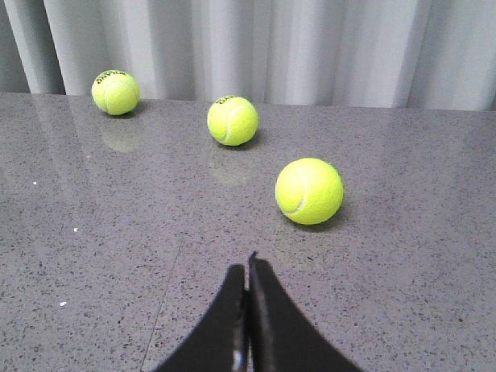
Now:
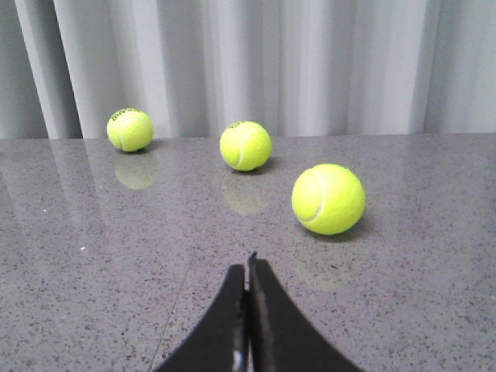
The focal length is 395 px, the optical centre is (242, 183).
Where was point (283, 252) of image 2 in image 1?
[264, 241]
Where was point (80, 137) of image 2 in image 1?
[63, 93]
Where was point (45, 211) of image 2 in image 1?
[35, 184]
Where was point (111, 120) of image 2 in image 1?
[96, 82]
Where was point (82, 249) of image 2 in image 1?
[75, 229]
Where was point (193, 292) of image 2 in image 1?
[182, 281]
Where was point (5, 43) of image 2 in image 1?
out of view
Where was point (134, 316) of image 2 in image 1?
[129, 305]
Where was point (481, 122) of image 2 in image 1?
[463, 99]
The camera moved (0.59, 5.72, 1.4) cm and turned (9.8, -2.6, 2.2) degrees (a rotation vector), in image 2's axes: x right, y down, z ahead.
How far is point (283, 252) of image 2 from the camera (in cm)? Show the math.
Same point in image 1: (264, 241)
Lens distortion: small
With the camera's turn undone = (264, 241) rotated by (-9.8, 2.6, -2.2) degrees = (287, 312)
Disparity in y = 312 - 252 = 60 px
Pixels from centre = 312 - 183 = 129 px
Depth = (focal length · move down - pixels from centre · move ahead) / disparity = (395 · 5.72 - 129 · 1.4) / 60 = (2259.4 - 180.6) / 60 = 2078.8 / 60 = 34.6 cm
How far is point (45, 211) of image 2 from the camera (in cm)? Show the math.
Same point in image 1: (35, 184)
Lens distortion: small
With the camera's turn undone = (35, 184) rotated by (-9.8, 2.6, -2.2) degrees = (56, 259)
Disparity in y = 259 - 211 = 48 px
Pixels from centre = 259 - 183 = 76 px
Depth = (focal length · move down - pixels from centre · move ahead) / disparity = (395 · 5.72 - 76 · 1.4) / 48 = (2259.4 - 106.4) / 48 = 2153 / 48 = 44.9 cm
